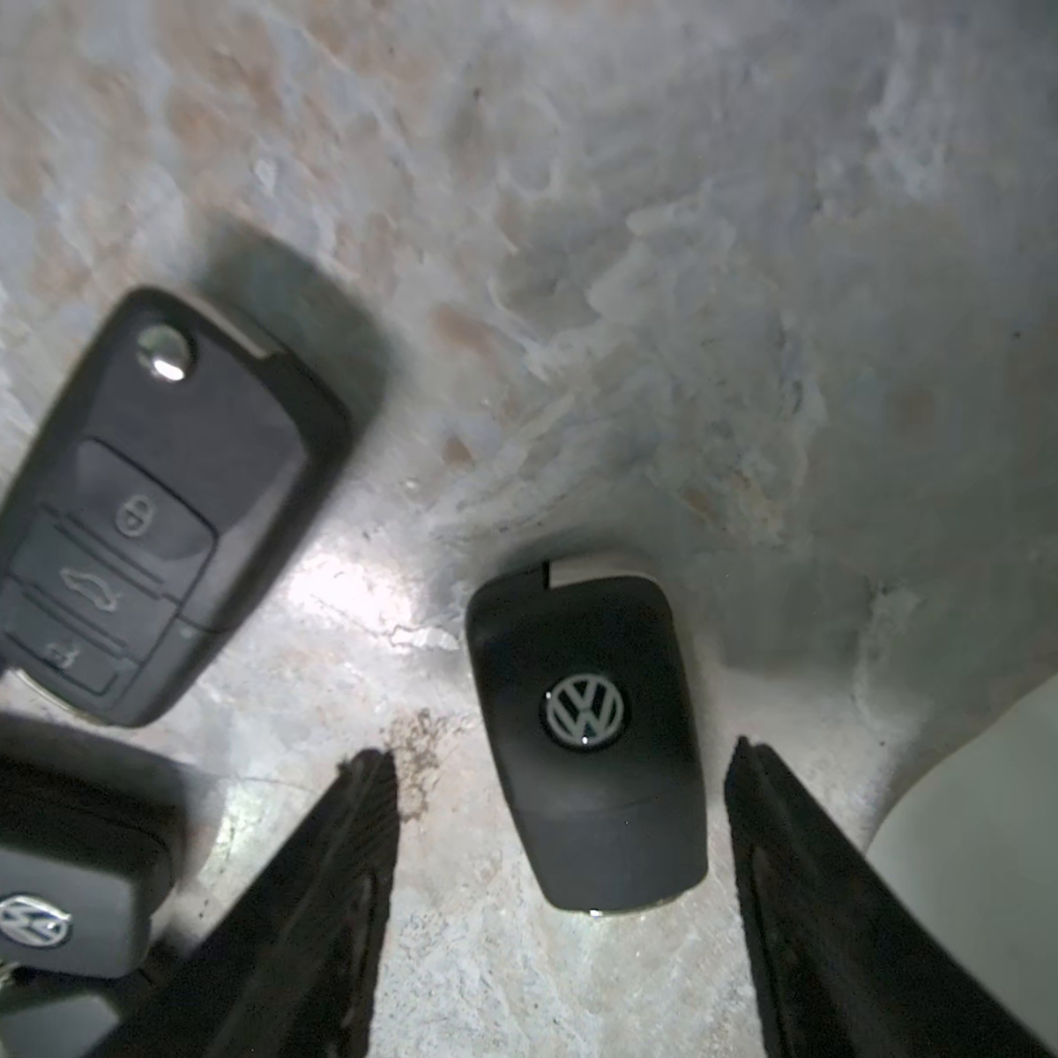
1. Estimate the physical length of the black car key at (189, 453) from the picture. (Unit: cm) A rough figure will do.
6 centimetres
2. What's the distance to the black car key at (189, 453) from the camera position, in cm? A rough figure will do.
8 centimetres
